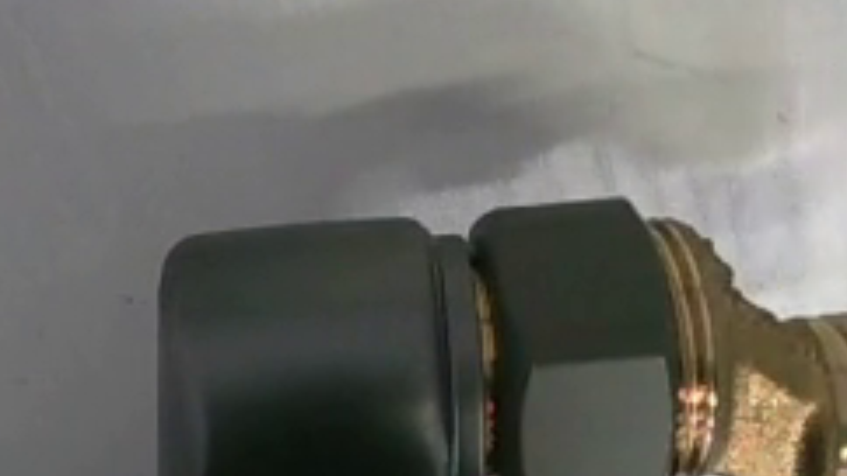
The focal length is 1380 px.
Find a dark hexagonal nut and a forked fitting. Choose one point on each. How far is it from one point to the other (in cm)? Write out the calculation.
Dark hexagonal nut: at (575, 271), depth ≈ 11.9 cm
Forked fitting: at (635, 376), depth ≈ 11.6 cm
Offset in the image plane ≈ 1.0 cm
Depth offset = 11.9 - 11.6 = 0.3 cm
Distance = sqrt(offset in the image plane^2 + depth offset^2) = sqrt(1.0^2 + 0.3^2) = 1.0 cm
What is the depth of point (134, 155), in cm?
14.4
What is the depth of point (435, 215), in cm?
15.3
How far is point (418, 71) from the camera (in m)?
0.140
